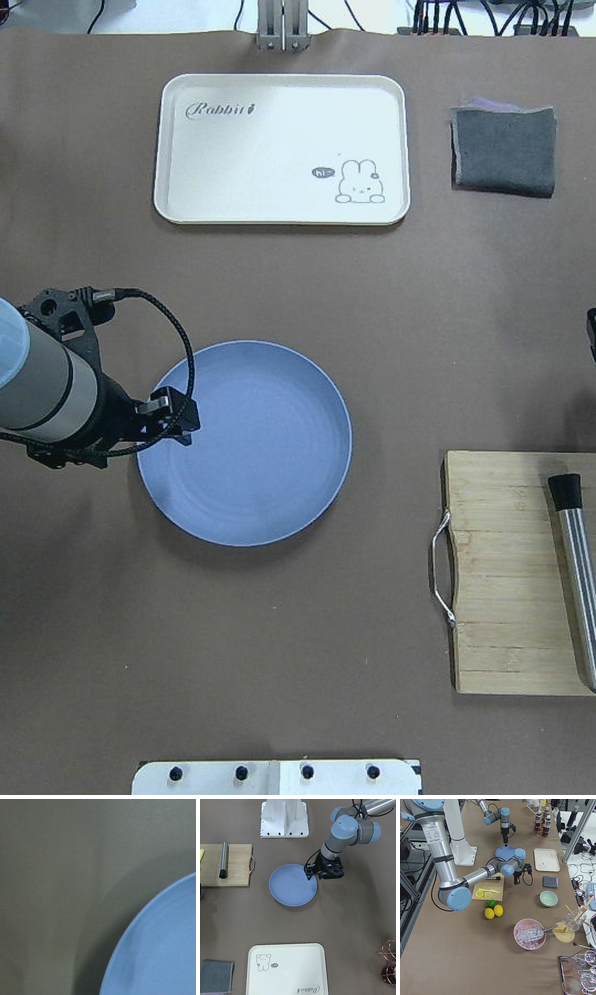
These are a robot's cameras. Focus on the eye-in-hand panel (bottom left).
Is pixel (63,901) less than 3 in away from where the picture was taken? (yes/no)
no
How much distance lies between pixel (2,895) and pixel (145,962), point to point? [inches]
Best guess: 4.6 in.
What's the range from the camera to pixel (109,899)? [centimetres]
18.8 cm from the camera.
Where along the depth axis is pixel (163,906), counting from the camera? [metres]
Close to 0.184 m.
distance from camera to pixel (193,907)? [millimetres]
Looks like 196 mm.
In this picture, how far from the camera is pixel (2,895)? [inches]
6.8 in from the camera.
